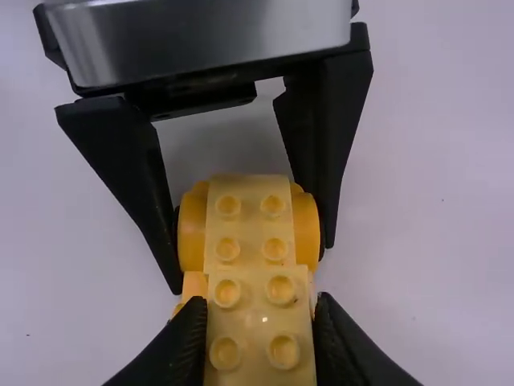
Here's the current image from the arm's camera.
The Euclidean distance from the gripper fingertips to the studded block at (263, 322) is 1.0 cm.
